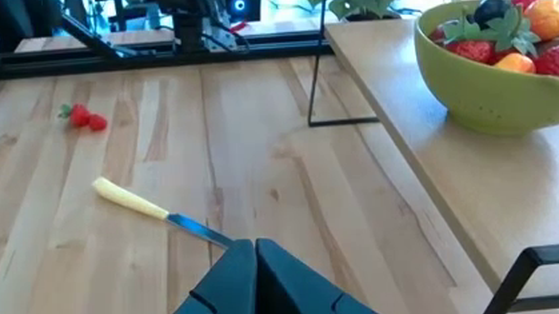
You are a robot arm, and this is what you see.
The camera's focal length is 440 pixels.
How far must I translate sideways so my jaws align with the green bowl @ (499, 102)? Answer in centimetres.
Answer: Estimate: 17.7 cm to the right.
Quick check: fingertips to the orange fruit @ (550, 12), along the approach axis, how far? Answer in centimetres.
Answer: Roughly 21.8 cm ahead of the tips.
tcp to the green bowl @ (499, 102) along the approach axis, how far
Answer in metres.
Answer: Around 0.195 m to go.
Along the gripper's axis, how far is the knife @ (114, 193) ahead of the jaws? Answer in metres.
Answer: Close to 0.383 m.
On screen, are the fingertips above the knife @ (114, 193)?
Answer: No.
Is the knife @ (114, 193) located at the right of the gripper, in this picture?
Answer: No.
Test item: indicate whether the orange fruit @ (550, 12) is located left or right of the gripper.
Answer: My answer: right.
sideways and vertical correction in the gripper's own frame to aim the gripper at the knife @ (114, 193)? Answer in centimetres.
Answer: In the gripper frame, pointing the fingers straight at the knife @ (114, 193) calls for a shift of 13.7 cm to the left and 12.8 cm down.
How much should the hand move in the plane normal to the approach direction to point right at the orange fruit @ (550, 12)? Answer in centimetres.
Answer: Go 21.2 cm to the right and 6.6 cm up.
